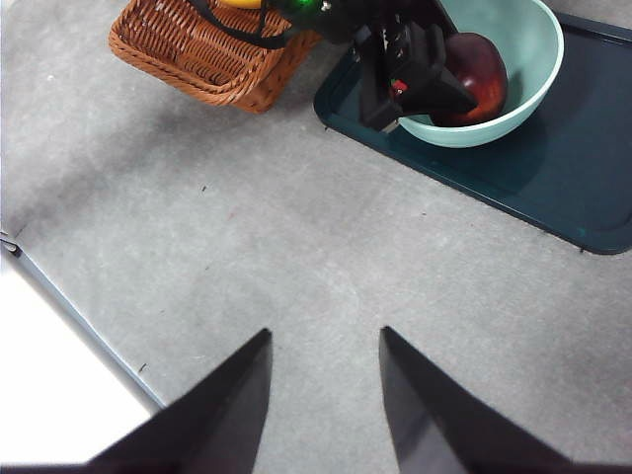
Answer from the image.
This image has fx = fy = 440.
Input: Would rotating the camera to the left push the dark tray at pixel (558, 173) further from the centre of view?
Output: Yes
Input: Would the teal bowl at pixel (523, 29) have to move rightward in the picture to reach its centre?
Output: No
